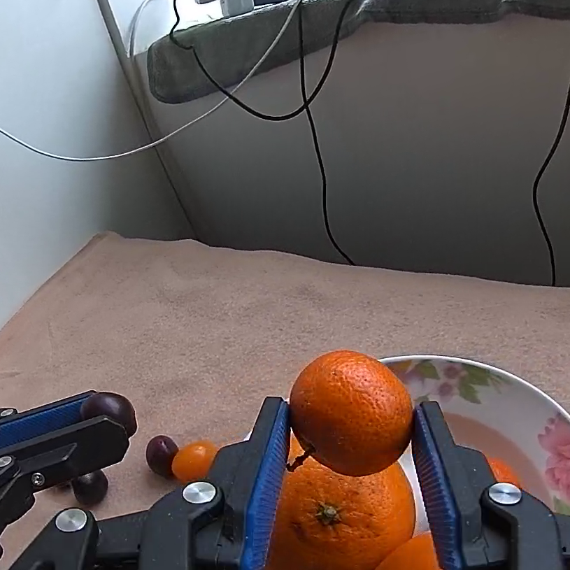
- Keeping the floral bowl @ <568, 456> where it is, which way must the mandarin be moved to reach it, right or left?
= right
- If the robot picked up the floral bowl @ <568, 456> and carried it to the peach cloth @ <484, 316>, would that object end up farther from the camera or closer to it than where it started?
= farther
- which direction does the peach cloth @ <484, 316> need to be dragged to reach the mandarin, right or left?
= left
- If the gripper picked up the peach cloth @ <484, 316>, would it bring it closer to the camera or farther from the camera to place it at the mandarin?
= closer
